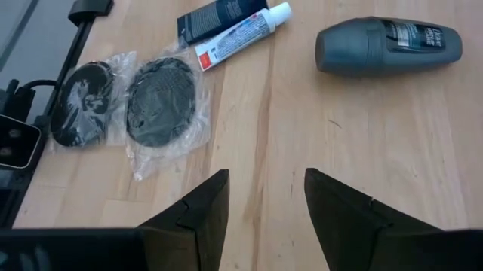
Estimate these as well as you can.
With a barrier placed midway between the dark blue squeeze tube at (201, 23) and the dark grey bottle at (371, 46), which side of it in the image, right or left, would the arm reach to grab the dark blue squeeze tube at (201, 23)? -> Left.
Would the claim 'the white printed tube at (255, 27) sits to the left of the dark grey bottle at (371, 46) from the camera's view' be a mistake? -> No.
